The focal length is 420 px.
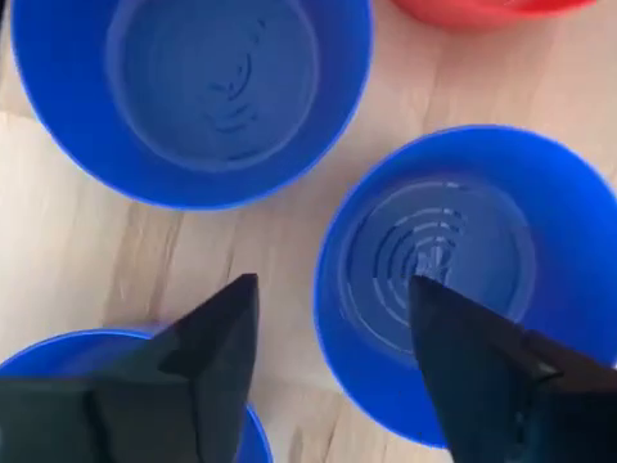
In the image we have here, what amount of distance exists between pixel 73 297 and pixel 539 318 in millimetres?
228

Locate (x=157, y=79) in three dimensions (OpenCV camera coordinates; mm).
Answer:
(-72, -73, 194)

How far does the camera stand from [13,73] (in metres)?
0.196

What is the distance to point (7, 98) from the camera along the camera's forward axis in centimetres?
19.6

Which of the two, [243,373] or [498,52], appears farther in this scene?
[498,52]

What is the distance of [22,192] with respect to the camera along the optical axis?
200mm

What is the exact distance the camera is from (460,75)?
8.18 inches

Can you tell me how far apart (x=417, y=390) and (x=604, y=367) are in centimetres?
13.9

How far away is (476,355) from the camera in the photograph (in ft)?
0.245

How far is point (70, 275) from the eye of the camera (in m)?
0.202

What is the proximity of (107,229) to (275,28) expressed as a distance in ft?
0.418

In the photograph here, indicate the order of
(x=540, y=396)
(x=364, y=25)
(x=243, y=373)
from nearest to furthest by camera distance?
(x=540, y=396)
(x=243, y=373)
(x=364, y=25)

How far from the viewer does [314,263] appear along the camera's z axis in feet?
0.673

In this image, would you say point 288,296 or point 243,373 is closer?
point 243,373

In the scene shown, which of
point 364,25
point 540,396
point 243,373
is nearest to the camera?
point 540,396

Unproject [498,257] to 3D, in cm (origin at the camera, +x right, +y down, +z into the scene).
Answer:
(9.5, 1.3, 20.9)

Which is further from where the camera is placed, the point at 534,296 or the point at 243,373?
the point at 534,296

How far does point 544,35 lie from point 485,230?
0.338 feet

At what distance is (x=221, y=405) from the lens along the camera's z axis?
2.75 inches

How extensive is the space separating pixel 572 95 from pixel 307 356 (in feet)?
0.612

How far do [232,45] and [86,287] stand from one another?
5.44 inches

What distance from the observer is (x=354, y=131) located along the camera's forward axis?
206mm

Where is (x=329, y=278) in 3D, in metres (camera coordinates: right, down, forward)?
(0.010, 0.023, 0.203)
